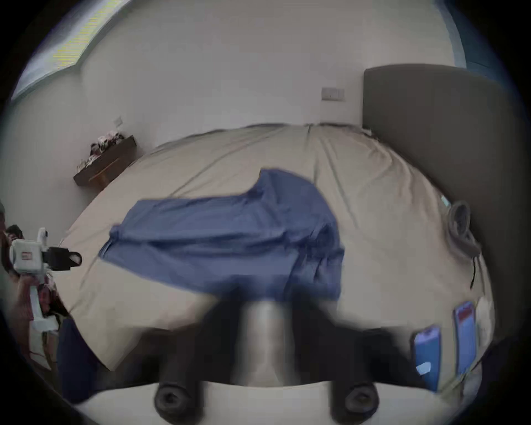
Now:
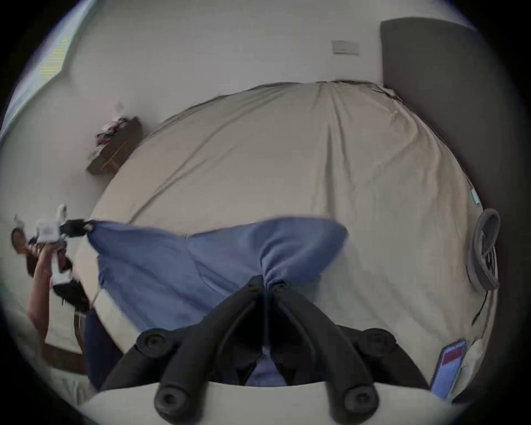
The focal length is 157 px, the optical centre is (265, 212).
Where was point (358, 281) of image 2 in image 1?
[366, 264]
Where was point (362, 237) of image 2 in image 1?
[361, 233]
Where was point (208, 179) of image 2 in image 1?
[218, 195]
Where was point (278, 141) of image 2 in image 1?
[280, 169]
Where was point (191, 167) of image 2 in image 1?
[198, 185]
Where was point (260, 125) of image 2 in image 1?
[261, 156]
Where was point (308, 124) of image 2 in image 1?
[303, 157]
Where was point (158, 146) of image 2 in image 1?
[155, 166]
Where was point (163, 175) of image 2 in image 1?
[166, 190]
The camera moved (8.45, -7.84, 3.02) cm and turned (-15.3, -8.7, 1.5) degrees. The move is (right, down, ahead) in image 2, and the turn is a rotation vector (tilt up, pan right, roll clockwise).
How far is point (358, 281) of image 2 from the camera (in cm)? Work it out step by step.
Match in image 1: (366, 264)
Lens distortion: too large to triangulate
Depth ~ 19.8 cm
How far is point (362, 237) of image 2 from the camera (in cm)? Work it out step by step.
Match in image 1: (361, 233)
Lens distortion: too large to triangulate
Depth ~ 23.2 cm
